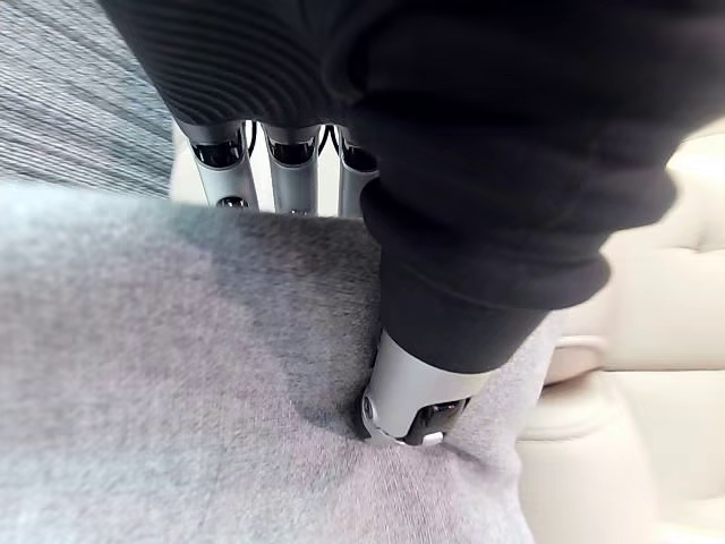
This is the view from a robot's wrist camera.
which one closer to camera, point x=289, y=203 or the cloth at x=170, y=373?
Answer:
cloth at x=170, y=373
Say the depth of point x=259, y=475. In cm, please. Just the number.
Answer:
8.8
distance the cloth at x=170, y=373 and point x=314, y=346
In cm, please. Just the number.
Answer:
3.7
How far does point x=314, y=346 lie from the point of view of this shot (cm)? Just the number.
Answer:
9.0
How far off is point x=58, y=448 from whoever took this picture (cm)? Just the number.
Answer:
8.2
